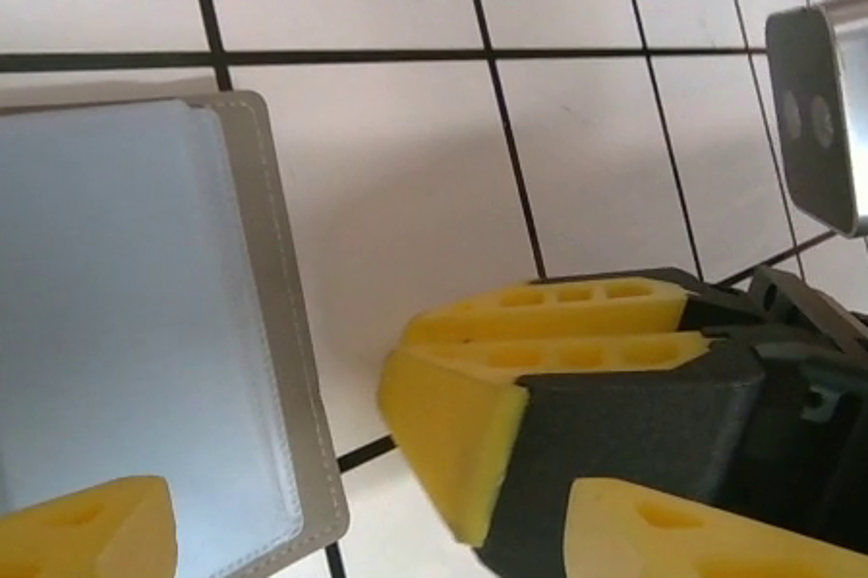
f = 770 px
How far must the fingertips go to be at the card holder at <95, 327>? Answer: Approx. 7 cm.
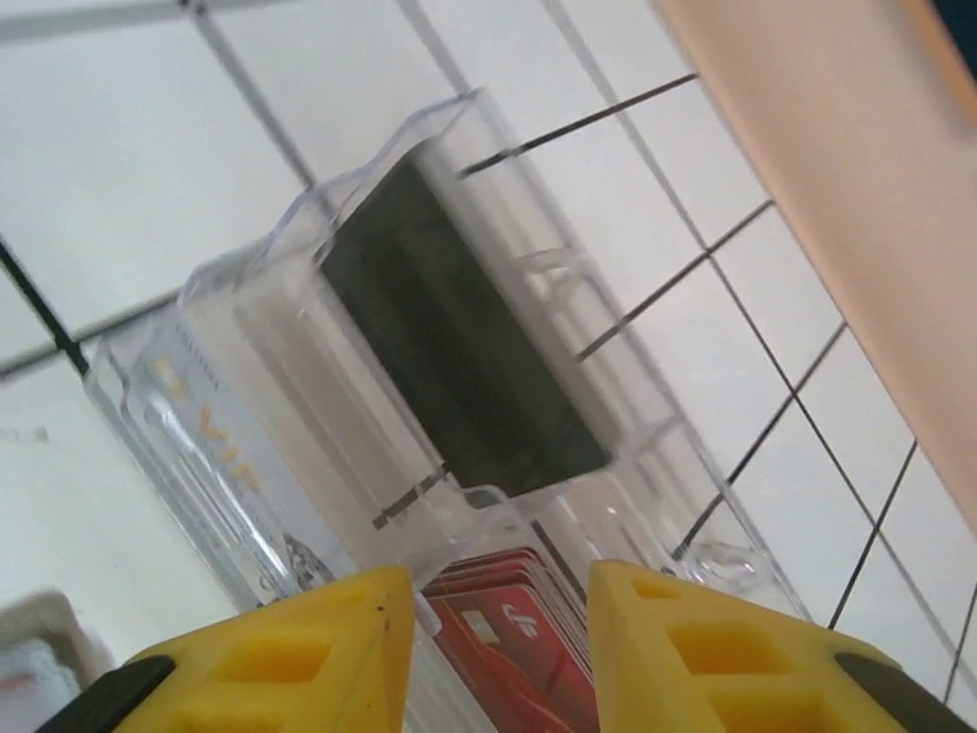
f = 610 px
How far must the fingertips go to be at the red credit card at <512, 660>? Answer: Approx. 8 cm.
